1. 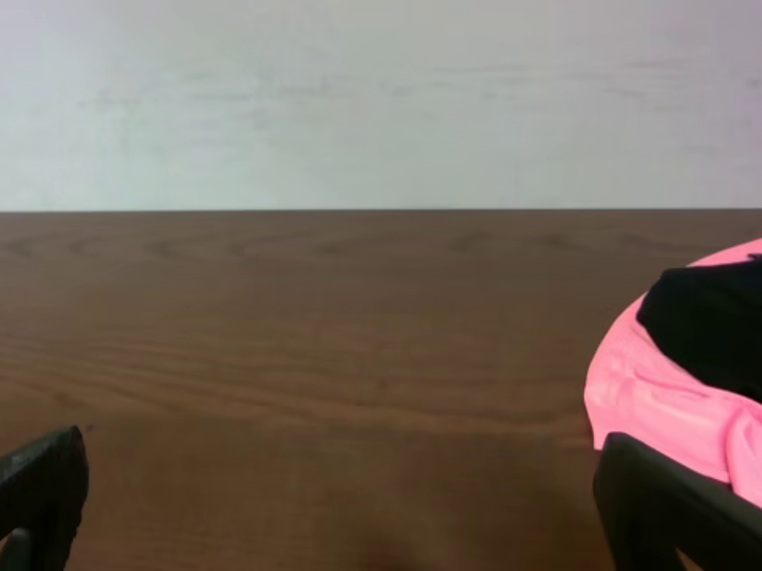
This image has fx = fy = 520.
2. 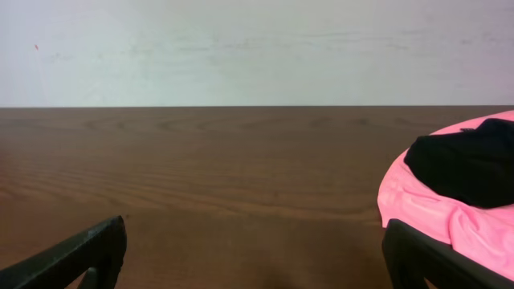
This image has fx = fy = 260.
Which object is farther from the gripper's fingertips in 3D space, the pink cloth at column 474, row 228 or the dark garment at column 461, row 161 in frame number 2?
dark garment

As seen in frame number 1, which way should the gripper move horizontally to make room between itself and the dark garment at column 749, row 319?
left

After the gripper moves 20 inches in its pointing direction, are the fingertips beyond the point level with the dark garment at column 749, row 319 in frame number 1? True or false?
True.

